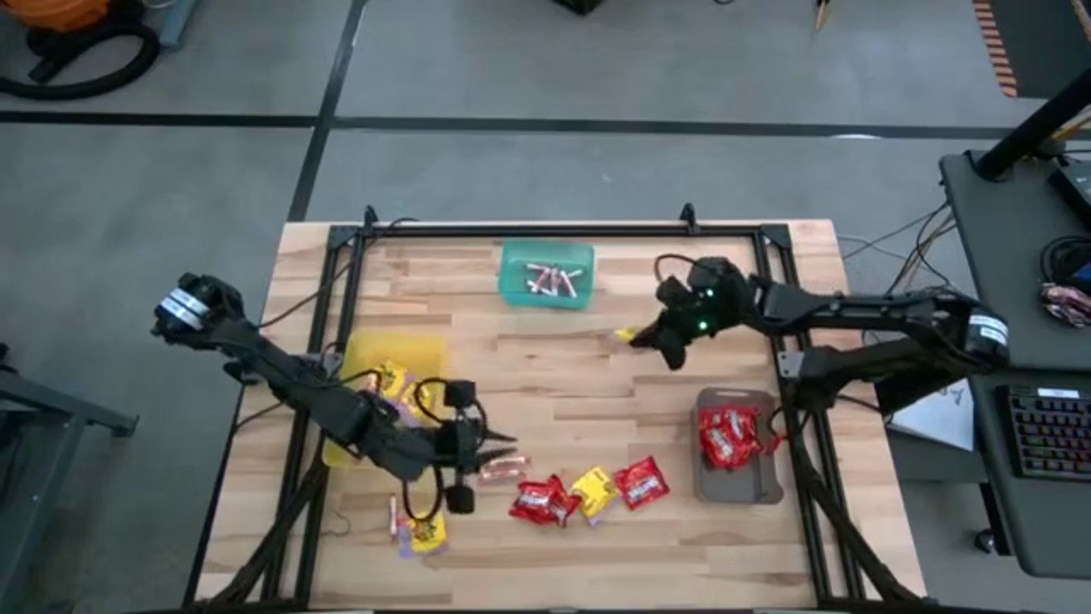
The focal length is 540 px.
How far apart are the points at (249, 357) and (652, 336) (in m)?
0.602
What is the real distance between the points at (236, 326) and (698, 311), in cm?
65.5
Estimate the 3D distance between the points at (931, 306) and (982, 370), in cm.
9.8
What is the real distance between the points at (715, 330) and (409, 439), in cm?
49.9
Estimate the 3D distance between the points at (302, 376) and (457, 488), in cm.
26.0
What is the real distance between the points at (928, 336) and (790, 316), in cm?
16.6
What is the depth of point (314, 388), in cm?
70.7
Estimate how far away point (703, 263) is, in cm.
82.7
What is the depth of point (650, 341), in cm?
92.7
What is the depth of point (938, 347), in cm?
68.7
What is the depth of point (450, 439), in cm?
73.4
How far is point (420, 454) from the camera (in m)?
0.678
